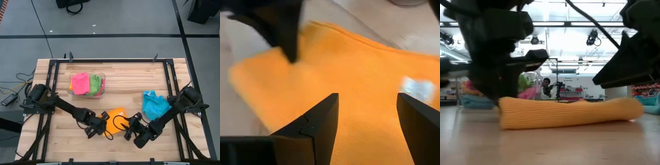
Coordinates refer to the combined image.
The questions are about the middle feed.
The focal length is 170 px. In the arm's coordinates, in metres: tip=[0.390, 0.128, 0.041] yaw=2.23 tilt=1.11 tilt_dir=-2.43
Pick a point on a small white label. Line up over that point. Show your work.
Small white label: at (418, 88)
Going straight down, the gripper lands at: (373, 135)
Error right in the image ≈ 0.051 m
Error up in the image ≈ 0.046 m
Image right, in the arm's axes = (cos(yaw), sin(yaw)) = (cos(2.23), sin(2.23)) = (-0.612, 0.790)
Image up, in the arm's axes = (-sin(yaw), cos(yaw)) = (-0.790, -0.612)
Move = error right * image right + error up * image up = 0.051 * (-0.612, 0.790) + 0.046 * (-0.790, -0.612) = (-0.068, 0.012) m
Goal = tip + move = (0.390, 0.128) + (-0.068, 0.012) = (0.322, 0.140) m
Distance to move = sqrt((-0.068)^2 + 0.012^2) = 0.069 m
Already lined up (within 0.02 m)? 0.069 >= 0.02, so no
